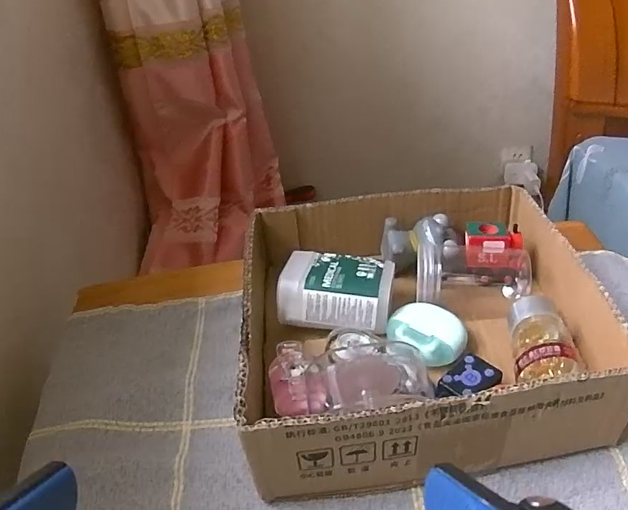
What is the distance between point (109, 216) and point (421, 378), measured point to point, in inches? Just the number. 24.7
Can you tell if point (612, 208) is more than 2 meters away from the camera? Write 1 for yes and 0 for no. 0
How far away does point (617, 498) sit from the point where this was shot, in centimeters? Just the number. 28.4
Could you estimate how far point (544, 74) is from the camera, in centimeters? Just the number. 120.6
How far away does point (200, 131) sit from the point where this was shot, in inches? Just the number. 35.8
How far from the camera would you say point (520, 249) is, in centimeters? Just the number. 42.0
